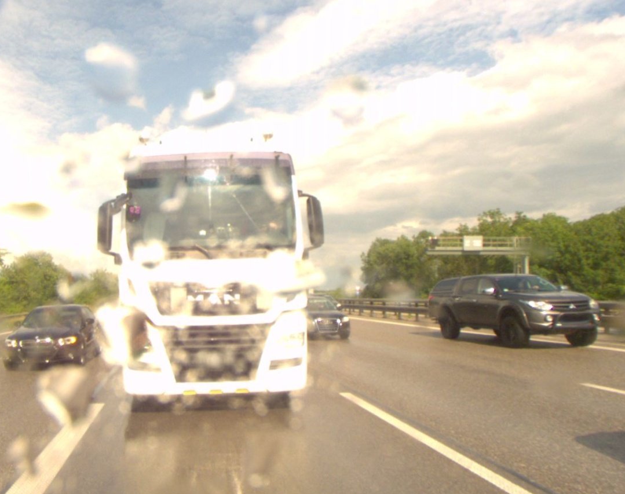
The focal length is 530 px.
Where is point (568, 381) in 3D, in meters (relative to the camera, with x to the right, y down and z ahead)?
(4.02, 2.27, 9.96)

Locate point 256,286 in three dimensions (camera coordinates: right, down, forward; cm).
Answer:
(-81, 52, 716)

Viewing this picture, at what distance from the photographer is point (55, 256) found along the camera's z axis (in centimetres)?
6097

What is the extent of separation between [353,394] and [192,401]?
3.12 m

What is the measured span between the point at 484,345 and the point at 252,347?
1072 cm

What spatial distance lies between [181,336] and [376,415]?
2.82m

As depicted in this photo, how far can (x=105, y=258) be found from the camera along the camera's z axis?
634 centimetres

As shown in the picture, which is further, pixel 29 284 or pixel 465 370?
pixel 29 284

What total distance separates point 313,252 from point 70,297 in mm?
65207

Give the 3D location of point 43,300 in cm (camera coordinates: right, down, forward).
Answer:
(-3027, 568, 5386)

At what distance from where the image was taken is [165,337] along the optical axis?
621 cm

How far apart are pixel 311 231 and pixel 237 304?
1425mm

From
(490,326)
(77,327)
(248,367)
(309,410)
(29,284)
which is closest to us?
(248,367)

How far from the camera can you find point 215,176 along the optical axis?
6.95m

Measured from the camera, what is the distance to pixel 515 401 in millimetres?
8391

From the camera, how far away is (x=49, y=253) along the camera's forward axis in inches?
2395

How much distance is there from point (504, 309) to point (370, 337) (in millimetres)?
5471

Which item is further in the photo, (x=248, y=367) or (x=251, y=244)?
(x=251, y=244)

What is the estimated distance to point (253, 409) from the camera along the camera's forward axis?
730 cm

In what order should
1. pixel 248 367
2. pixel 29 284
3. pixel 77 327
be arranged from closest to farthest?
1. pixel 248 367
2. pixel 77 327
3. pixel 29 284

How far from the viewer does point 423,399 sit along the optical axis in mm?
8232

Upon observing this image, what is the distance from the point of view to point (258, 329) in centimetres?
662

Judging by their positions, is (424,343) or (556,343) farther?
(424,343)
